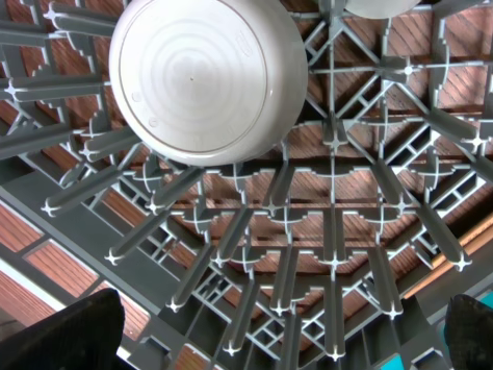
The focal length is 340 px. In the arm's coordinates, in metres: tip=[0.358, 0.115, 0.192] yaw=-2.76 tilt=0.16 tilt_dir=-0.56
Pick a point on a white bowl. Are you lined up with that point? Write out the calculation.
White bowl: pixel (209, 64)
Where the gripper would land: (307, 155)
Error right in the picture ≈ -0.049 m
Error up in the picture ≈ 0.067 m
Picture right, in the arm's axes = (cos(yaw), sin(yaw)) = (cos(-2.76), sin(-2.76)) = (-0.928, -0.372)
Picture up, in the arm's axes = (-sin(yaw), cos(yaw)) = (0.372, -0.928)
Move = error right × picture right + error up × picture up = -0.049 × (-0.928, -0.372) + 0.067 × (0.372, -0.928) = (0.070, -0.044) m
Target = tip + move = (0.358, 0.115) + (0.070, -0.044) = (0.428, 0.071) m
Distance to move = √(0.070² + (-0.044)²) = 0.083 m
Lined up (within 0.02 m)? 0.083 ≥ 0.02, so no
